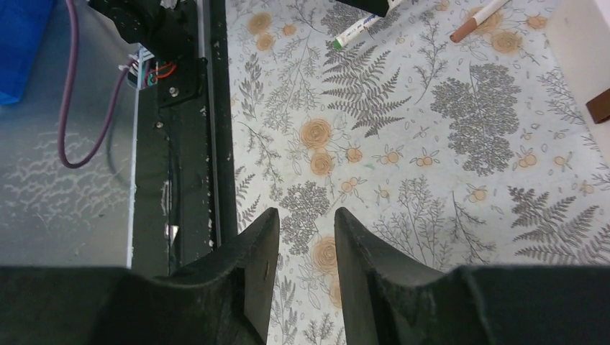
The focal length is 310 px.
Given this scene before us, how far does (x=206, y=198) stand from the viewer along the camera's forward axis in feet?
1.324

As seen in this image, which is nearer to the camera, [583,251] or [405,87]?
[583,251]

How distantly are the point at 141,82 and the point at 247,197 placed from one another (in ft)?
0.965

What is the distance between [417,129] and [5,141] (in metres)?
0.718

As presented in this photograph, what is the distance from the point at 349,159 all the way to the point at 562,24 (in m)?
0.251

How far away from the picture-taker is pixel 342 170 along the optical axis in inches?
14.19

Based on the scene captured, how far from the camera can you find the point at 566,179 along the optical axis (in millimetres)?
292

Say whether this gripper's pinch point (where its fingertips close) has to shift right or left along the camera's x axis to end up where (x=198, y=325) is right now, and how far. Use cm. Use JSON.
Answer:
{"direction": "left", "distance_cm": 1.8}

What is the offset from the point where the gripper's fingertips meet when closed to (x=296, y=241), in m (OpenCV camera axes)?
(-0.012, 0.055, 0.202)

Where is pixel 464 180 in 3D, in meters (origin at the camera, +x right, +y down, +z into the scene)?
(0.161, 0.004, 0.318)

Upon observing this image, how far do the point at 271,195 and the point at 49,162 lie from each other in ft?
1.365

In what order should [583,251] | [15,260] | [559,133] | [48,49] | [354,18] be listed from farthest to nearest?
[48,49] > [15,260] > [354,18] > [559,133] > [583,251]

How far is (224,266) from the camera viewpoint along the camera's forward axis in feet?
0.258

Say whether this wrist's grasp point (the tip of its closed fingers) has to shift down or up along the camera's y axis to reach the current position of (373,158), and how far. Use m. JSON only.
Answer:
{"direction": "up", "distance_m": 0.038}

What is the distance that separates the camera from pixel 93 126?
0.510 m

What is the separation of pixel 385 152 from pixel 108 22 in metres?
0.588

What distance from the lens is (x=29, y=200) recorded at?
50.3 cm

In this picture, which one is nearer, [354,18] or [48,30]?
[354,18]

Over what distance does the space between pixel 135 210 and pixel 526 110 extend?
493mm

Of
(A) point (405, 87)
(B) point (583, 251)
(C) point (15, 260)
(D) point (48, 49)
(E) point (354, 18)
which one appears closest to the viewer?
(B) point (583, 251)

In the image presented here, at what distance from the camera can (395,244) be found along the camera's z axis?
32.0 cm

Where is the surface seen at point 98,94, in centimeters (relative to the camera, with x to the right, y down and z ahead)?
(-36.2, -14.1, 53.1)

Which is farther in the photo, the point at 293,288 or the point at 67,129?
the point at 67,129

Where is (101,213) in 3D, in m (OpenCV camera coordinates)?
(-0.300, 0.055, 0.447)

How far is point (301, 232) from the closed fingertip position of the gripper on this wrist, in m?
0.209

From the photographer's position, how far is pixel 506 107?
12.88 inches

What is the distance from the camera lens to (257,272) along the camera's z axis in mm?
89
